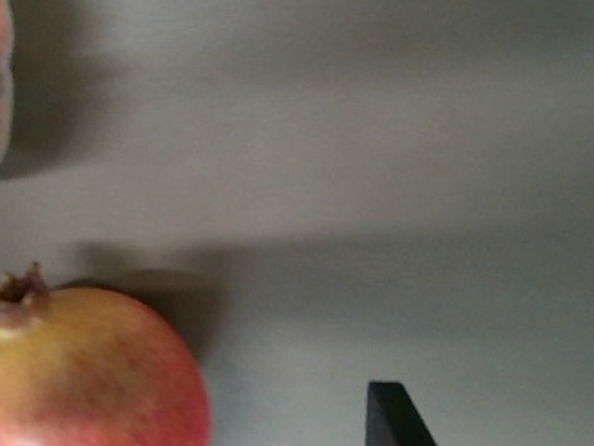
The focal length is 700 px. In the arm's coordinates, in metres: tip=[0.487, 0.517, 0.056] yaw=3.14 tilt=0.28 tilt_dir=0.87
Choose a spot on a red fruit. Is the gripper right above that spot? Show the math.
Red fruit: pixel (82, 401)
Spot straight below the gripper: (209, 275)
Offset right in the picture ~ -0.022 m
Offset up in the picture ~ -0.006 m
Picture right, in the arm's axes = (cos(yaw), sin(yaw)) = (cos(3.14), sin(3.14)) = (-1.000, 0.002)
Picture up, in the arm's axes = (-sin(yaw), cos(yaw)) = (-0.002, -1.000)
Move = offset right * picture right + offset up * picture up = -0.022 * (-1.000, 0.002) + (-0.006) * (-0.002, -1.000) = (0.022, 0.006) m
Goal = tip + move = (0.487, 0.517) + (0.022, 0.006) = (0.509, 0.523) m
Length of the move = sqrt(0.022**2 + 0.006**2) = 0.023 m
Lined up (within 0.02 m)? 0.023 >= 0.02, so no
